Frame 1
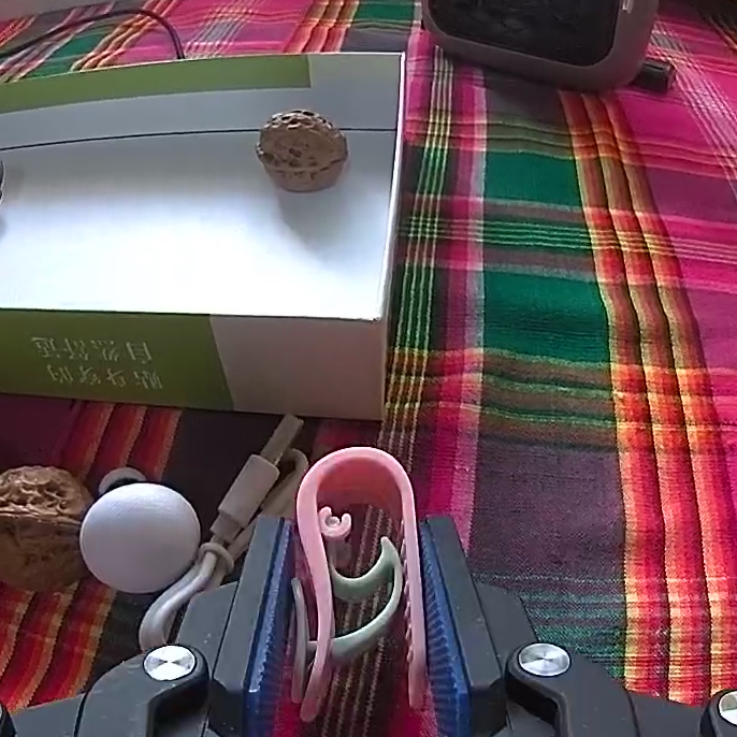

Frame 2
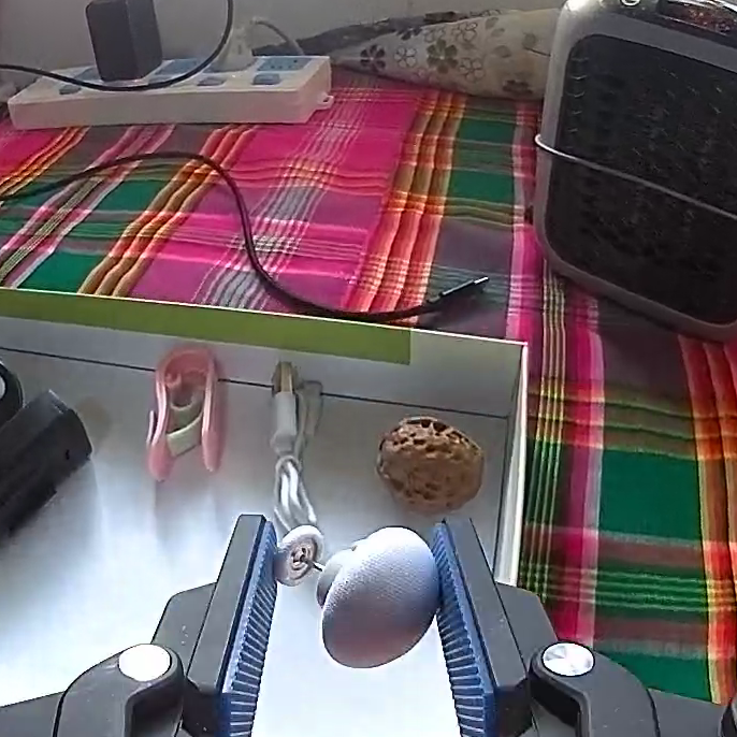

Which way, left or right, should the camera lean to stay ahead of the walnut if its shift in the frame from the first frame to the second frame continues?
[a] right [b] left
[a] right
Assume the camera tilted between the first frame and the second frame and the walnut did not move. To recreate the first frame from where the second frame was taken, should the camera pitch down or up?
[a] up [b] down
[b] down
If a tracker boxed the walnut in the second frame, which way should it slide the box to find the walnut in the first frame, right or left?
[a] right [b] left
[b] left
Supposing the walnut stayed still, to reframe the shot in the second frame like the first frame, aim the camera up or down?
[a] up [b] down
[b] down
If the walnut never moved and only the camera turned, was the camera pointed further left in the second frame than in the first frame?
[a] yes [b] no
[a] yes
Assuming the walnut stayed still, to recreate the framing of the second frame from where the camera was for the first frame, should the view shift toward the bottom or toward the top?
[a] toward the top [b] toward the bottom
[a] toward the top
